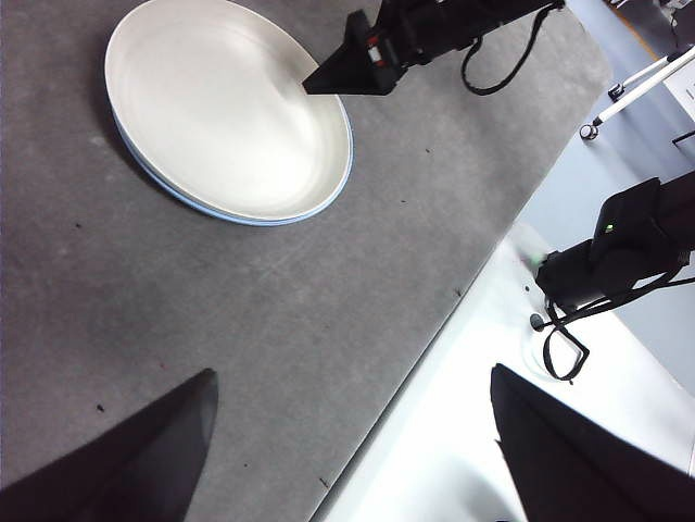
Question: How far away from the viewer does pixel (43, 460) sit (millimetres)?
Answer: 280 mm

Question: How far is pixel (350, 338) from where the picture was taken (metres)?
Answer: 0.41 m

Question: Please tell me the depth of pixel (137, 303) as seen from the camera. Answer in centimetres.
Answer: 33 cm

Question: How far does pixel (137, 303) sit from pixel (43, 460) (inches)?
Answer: 4 in

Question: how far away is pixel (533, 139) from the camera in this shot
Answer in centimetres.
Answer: 64 cm

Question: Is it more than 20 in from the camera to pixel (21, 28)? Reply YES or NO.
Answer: NO

